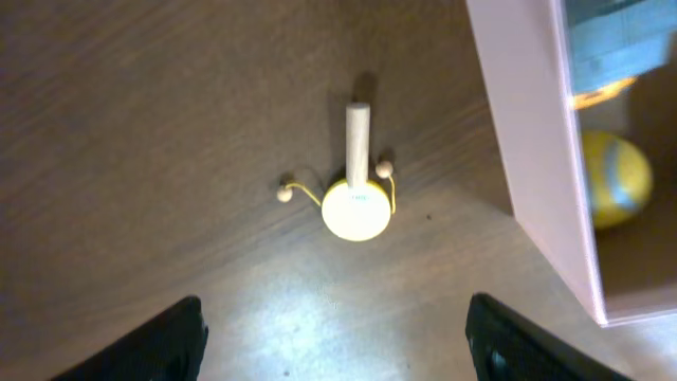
### If a strip of tape covers one side edge of the picture far enough to hide the white cylinder located at (358,109) but not the ball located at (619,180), which edge is it on: left or right?
A: right
B: left
B

### Someone behind the camera is looking at the ball. Which way should they turn their head to see the white cylinder located at (358,109), left or right?
A: right
B: left
B

